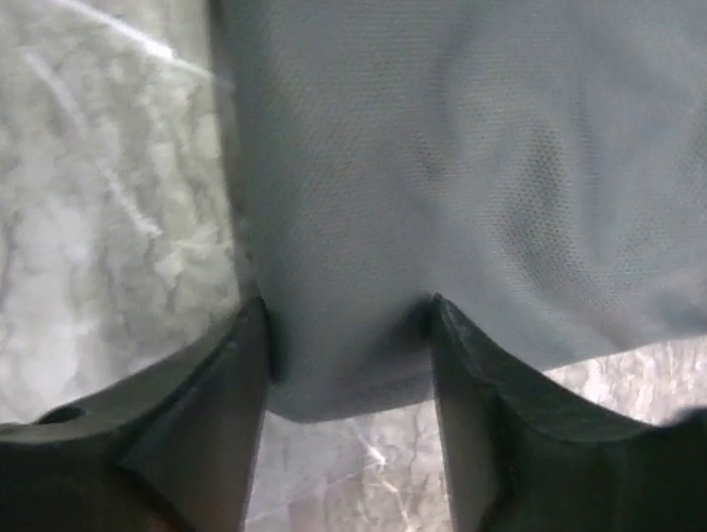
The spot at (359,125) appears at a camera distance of 5.3 in.
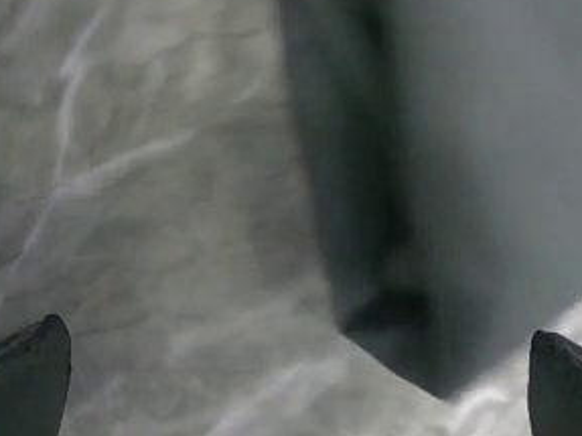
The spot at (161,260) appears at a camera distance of 6.5 in.
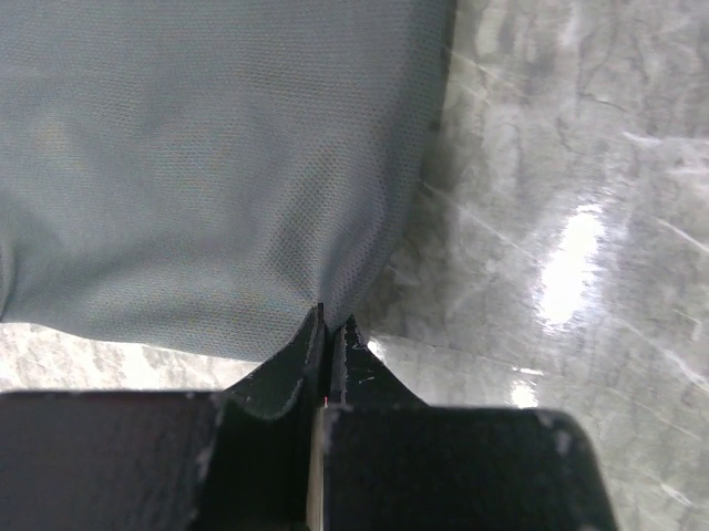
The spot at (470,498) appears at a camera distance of 1.1 in.
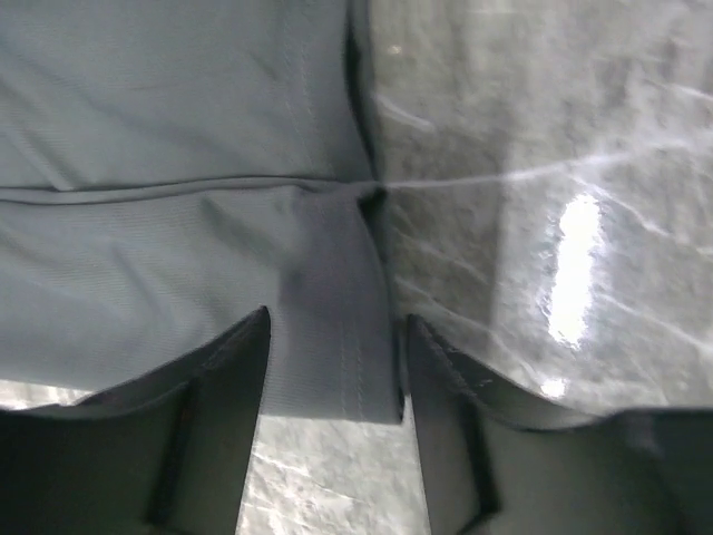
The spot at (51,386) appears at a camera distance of 8.2 in.
